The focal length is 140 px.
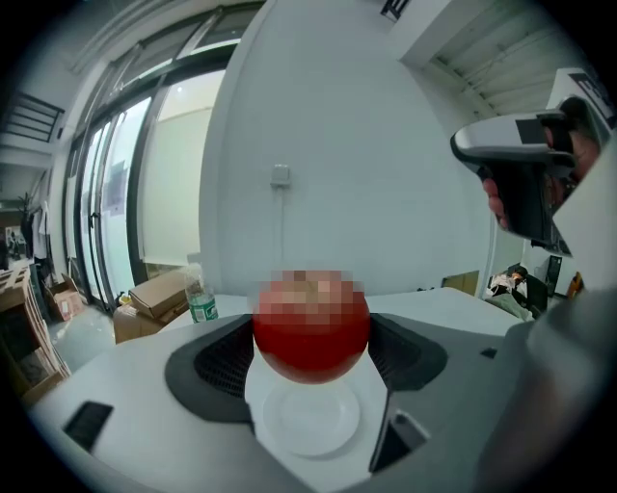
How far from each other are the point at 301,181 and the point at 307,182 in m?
0.026

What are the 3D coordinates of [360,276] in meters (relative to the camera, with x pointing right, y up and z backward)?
(0.246, -0.155, -0.689)

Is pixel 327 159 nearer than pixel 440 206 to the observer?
Yes

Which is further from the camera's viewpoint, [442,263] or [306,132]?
[442,263]

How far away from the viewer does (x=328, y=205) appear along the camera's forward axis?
2.072 feet

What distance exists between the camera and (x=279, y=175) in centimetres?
56.9

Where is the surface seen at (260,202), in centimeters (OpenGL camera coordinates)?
(-21.4, 18.6, -59.7)

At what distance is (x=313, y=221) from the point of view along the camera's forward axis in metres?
0.636

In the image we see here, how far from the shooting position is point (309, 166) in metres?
0.596

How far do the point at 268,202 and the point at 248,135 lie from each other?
13.33 inches

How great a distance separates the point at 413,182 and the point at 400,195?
0.415 ft

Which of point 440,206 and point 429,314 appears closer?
point 429,314

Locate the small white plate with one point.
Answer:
(311, 422)

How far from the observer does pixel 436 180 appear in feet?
2.208

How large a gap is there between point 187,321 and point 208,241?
34.9 cm

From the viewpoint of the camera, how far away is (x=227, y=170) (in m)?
0.553

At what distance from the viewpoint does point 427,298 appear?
20.31 inches

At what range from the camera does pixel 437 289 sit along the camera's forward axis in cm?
58.3

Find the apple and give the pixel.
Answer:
(311, 329)
